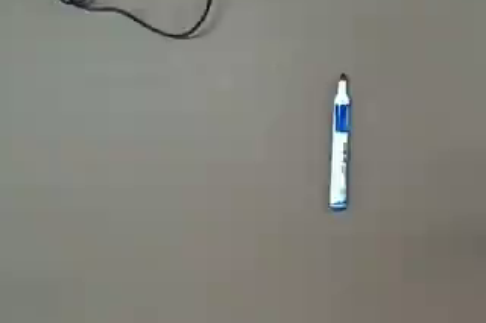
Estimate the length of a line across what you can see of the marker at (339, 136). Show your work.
Real span: about 13.6 cm
Opposite edges: (337, 210), (342, 75)
Span in pixels = sqrt((342 - 337)^2 + (210 - 75)^2) = 135 px
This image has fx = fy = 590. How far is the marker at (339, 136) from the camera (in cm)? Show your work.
Distance = focal length * real span / span in pixels = 590 * 13.6 / 135 = 59.4 cm
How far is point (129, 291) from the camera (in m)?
0.630
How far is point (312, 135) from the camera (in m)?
0.598
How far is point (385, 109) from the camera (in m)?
0.591
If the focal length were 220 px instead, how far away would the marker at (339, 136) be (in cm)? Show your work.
Distance = focal length * real span / span in pixels = 220 * 13.6 / 135 = 22.2 cm
